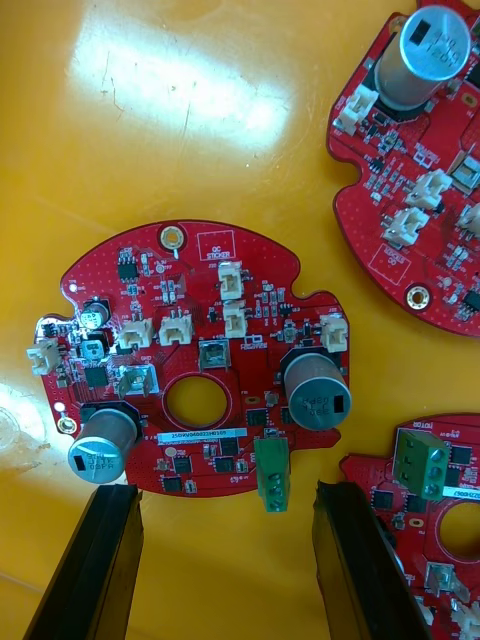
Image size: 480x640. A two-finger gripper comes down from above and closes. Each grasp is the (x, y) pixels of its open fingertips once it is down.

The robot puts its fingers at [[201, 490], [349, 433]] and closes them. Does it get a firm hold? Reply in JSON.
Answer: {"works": true}

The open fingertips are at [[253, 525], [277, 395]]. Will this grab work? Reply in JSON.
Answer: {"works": false, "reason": "blocked"}

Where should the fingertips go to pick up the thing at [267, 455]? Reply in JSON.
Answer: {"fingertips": [[220, 459], [319, 472]]}

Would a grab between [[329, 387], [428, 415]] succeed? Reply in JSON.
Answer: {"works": false, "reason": "finger_hits_object"}

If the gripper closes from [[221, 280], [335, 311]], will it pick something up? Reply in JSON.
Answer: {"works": false, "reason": "slips"}

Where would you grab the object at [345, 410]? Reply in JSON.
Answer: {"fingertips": [[246, 370], [379, 370]]}

